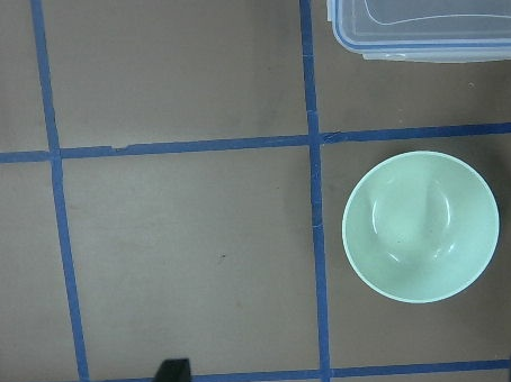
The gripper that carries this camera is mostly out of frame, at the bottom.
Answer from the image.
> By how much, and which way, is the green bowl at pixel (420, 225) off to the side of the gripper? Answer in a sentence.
The sideways correction needed to align the end effector with the green bowl at pixel (420, 225) is 9.4 centimeters right.
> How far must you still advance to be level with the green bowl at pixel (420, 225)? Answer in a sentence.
The gripper's remaining advance to be level with the green bowl at pixel (420, 225) is 34.1 centimeters.
